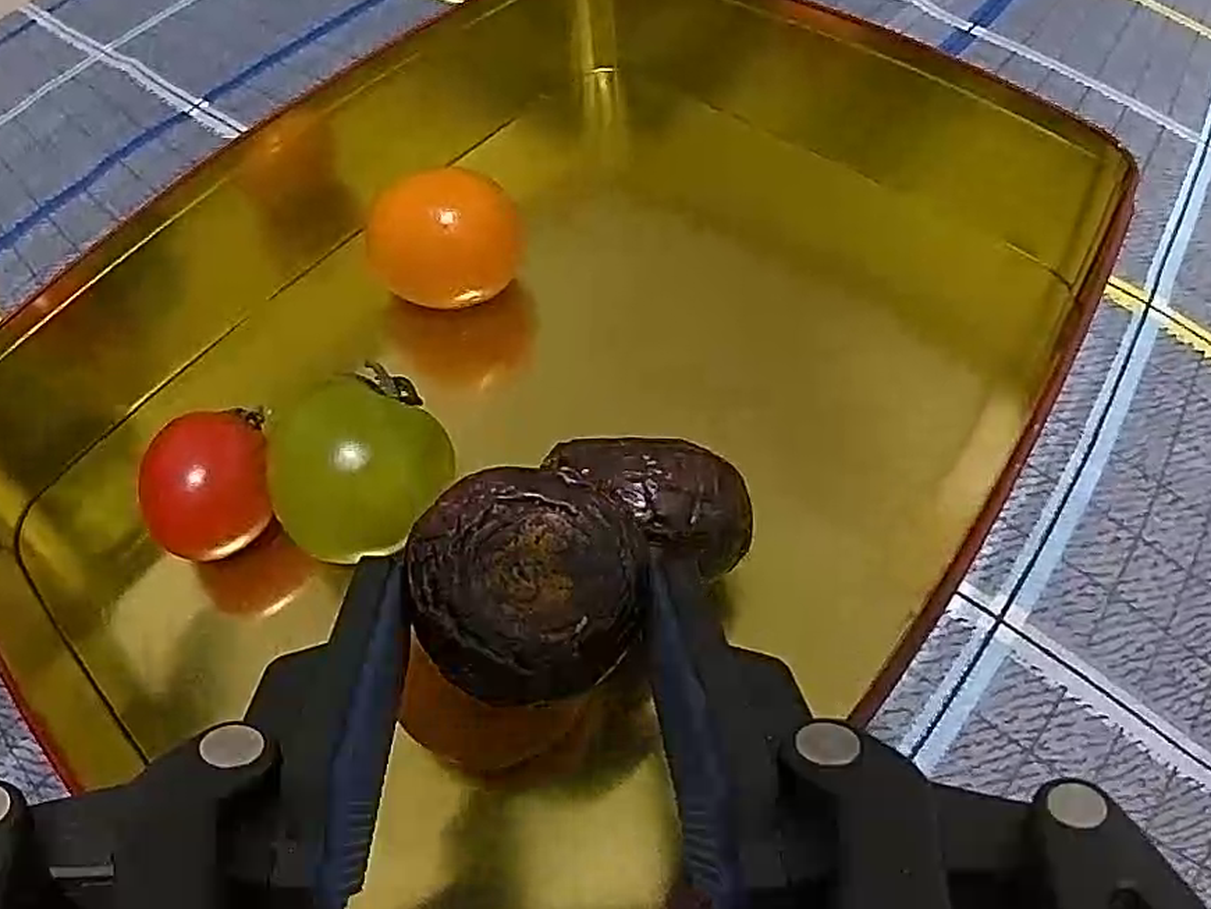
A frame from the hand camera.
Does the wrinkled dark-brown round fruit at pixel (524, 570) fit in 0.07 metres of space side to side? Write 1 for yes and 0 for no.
1
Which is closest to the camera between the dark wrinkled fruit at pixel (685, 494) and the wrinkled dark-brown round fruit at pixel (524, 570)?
wrinkled dark-brown round fruit
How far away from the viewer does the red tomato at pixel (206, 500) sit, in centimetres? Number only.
16.1
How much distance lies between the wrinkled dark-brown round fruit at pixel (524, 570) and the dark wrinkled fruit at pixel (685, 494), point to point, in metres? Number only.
0.034
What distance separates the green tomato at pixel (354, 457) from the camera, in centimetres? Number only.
15.5
